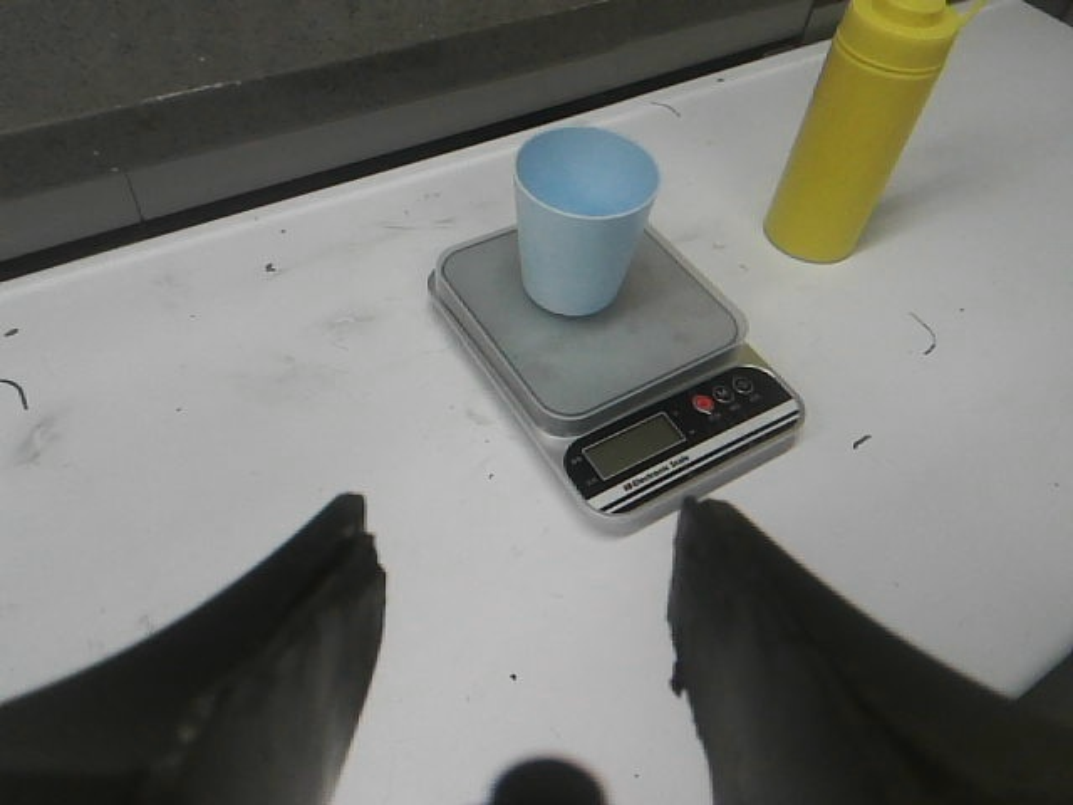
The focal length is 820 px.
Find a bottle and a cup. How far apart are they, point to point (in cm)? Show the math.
Bottle: pixel (889, 51), depth: about 44.5 cm
Cup: pixel (587, 183), depth: about 45.2 cm
Offset in the image plane: about 17.5 cm
Depth offset = 45.2 - 44.5 = 0.7 cm
Distance = sqrt(offset in the image plane^2 + depth offset^2) = sqrt(17.5^2 + 0.7^2) = 17.5 cm
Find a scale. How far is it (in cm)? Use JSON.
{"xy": [646, 398], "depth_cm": 44.3}
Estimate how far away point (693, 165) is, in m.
0.632
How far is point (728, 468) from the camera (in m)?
0.429
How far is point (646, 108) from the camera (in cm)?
68.0
